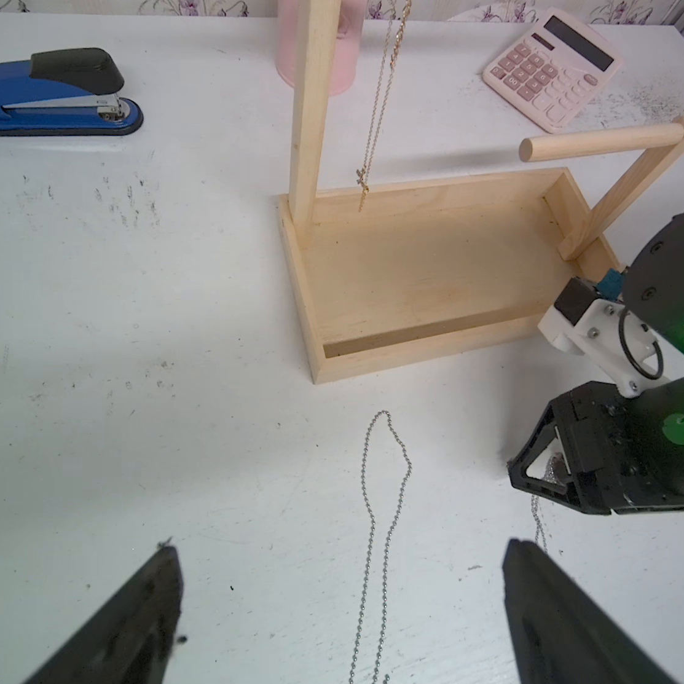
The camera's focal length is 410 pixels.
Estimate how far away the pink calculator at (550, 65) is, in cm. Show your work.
Physical size ≈ 11.8 cm
Edge pixels: (521, 36), (587, 102)
Size in the image = √((587 − 521)² + (102 − 36)²) = 93 px
Depth = focal length × physical size ÷ size in the image = 410 × 11.8 ÷ 93 = 52.0 cm
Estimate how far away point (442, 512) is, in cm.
30.7
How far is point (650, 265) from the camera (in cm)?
20.2
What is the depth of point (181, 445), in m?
0.295
